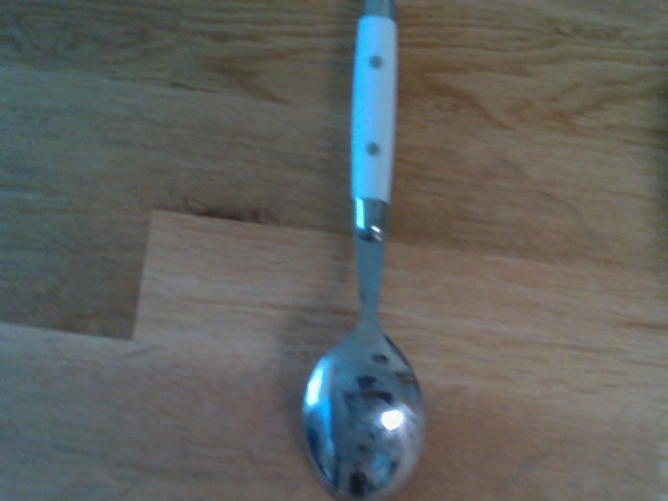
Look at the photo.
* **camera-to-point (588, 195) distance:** 25.4 cm.
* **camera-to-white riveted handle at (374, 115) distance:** 24.7 cm.
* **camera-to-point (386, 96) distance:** 24.9 cm.
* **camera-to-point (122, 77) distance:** 26.7 cm.
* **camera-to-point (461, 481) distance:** 23.5 cm.
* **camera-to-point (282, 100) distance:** 26.4 cm.
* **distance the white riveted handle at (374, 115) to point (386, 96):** 1.0 cm.
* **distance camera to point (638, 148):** 25.7 cm.
